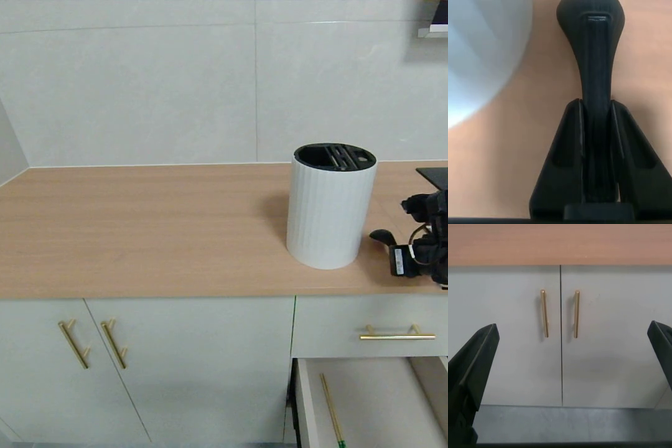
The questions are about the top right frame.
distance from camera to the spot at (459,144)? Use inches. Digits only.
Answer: 5.3
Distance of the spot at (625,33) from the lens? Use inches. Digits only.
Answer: 5.8
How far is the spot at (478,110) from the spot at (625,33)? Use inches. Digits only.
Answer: 4.6
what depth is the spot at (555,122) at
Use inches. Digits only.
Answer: 5.2
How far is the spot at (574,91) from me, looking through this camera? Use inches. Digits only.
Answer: 5.4
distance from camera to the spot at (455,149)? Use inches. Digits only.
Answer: 5.3
